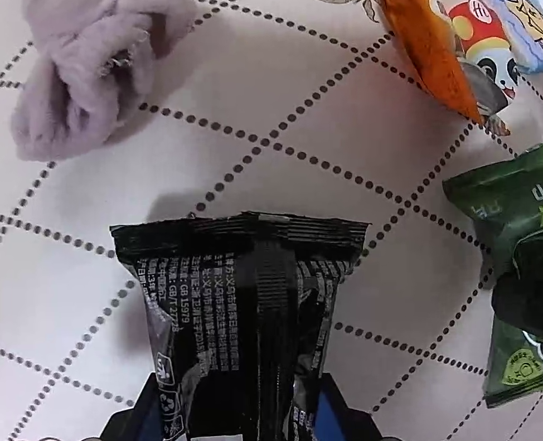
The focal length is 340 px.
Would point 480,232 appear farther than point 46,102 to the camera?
Yes

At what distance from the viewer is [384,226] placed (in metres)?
0.12

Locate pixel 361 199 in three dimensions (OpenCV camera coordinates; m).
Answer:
(0.033, -0.009, 0.123)

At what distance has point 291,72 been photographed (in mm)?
118

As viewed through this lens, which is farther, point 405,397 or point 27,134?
point 405,397

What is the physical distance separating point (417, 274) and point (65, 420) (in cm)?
15.3

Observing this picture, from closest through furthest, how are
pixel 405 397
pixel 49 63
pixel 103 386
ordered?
pixel 49 63
pixel 103 386
pixel 405 397

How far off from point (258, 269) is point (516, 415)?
0.623 feet

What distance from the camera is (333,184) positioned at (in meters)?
0.12

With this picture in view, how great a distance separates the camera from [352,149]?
12.2 cm

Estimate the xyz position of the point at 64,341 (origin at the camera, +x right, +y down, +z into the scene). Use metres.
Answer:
(-0.074, 0.040, 0.100)

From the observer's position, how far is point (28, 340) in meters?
0.10

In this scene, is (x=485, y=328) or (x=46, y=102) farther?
(x=485, y=328)

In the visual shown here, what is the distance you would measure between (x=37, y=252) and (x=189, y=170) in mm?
60

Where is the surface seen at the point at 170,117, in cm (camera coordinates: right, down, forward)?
(-3.3, -3.6, 10.9)

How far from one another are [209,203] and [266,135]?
0.100 feet

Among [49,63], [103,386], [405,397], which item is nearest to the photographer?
[49,63]

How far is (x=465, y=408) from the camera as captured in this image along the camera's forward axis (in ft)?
0.44

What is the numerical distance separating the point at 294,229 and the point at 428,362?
87 millimetres

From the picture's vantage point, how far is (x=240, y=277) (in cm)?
9.4

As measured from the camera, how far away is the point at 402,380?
0.13 metres

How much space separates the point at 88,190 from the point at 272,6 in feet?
0.32

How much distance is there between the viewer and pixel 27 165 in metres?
0.10
